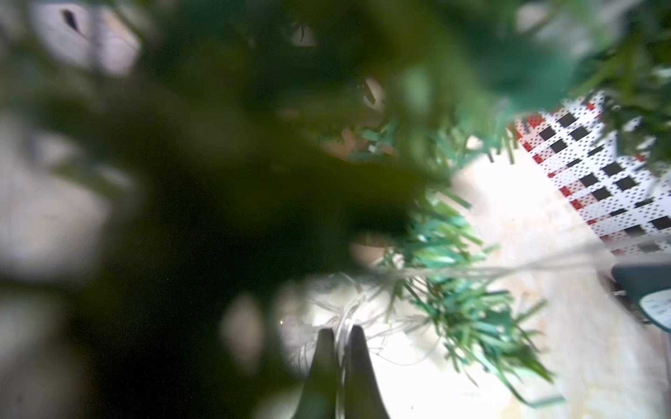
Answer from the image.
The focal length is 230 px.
Query: Compute the depth of point (554, 208) in camera coordinates.
1. 265 mm
2. 381 mm
3. 184 mm
Result: 2
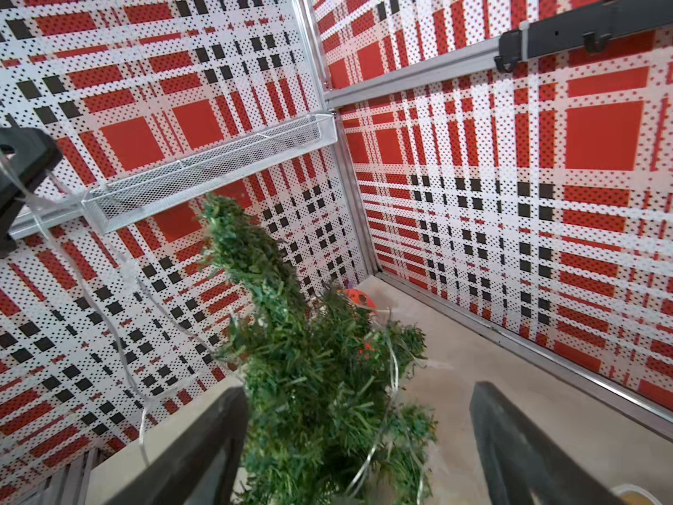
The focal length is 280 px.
Query: Compute the depth of the tree @ (312, 385) in camera coordinates.
1. 36 mm
2. 65 mm
3. 212 mm
4. 117 mm
Result: 3
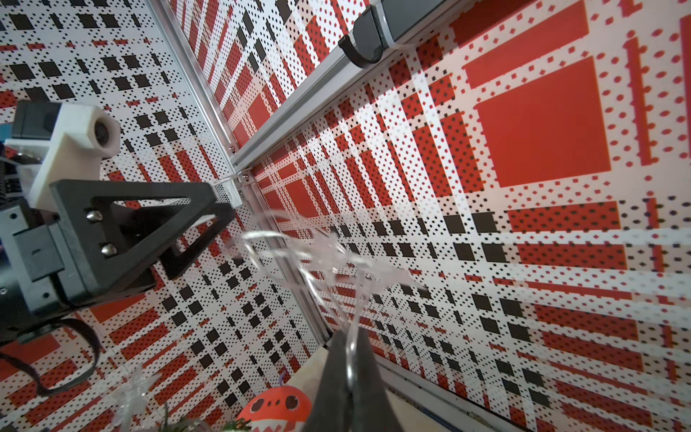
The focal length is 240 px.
Query: Compute the depth of point (392, 399) in camera coordinates.
1. 756 mm
2. 407 mm
Result: 2
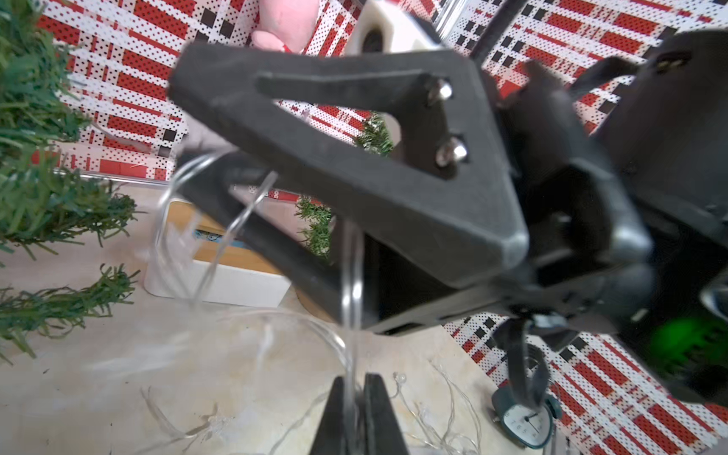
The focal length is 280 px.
Query: Compute the depth of the small teal alarm clock @ (522, 422) in camera coordinates.
1. 945 mm
2. 499 mm
3. 263 mm
4. 139 mm
Result: 2
